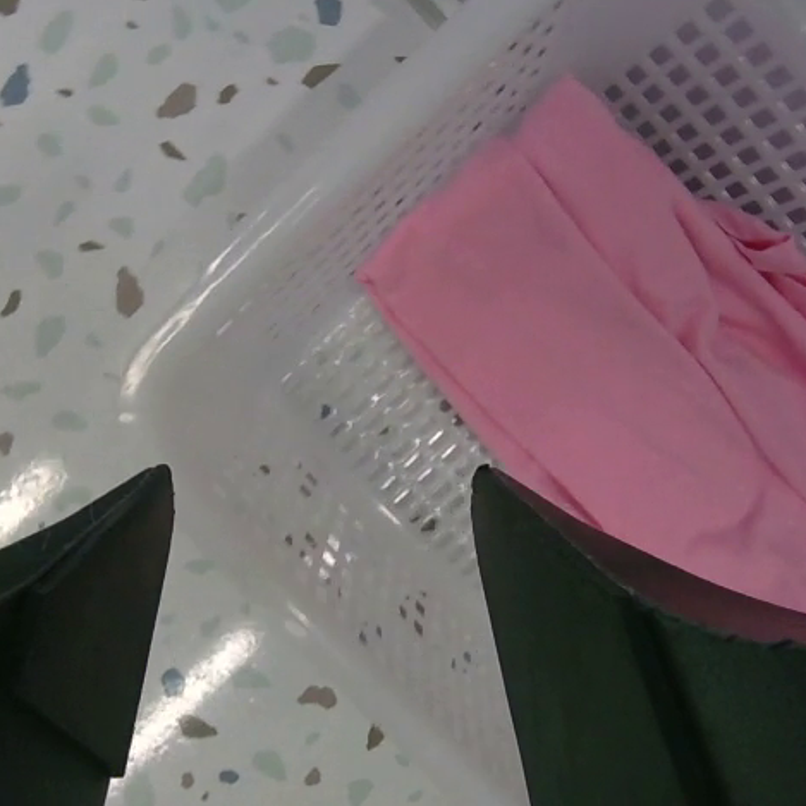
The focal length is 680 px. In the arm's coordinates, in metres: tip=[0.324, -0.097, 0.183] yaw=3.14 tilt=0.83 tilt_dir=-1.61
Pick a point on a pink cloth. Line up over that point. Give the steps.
Pink cloth: pixel (635, 341)
Where the gripper would land: (312, 426)
Error right in the picture ≈ 0.132 m
Error up in the picture ≈ 0.037 m
Picture right, in the arm's axes = (cos(yaw), sin(yaw)) = (cos(3.14), sin(3.14)) = (-1.000, 0.002)
Picture up, in the arm's axes = (-sin(yaw), cos(yaw)) = (-0.002, -1.000)
Move = error right * picture right + error up * picture up = 0.132 * (-1.000, 0.002) + 0.037 * (-0.002, -1.000) = (-0.132, -0.037) m
New position = tip + move = (0.324, -0.097) + (-0.132, -0.037) = (0.192, -0.134) m
Distance to move = sqrt((-0.132)^2 + (-0.037)^2) = 0.137 m
Lined up before the move (within 0.02 m)? 0.137 >= 0.02, so no
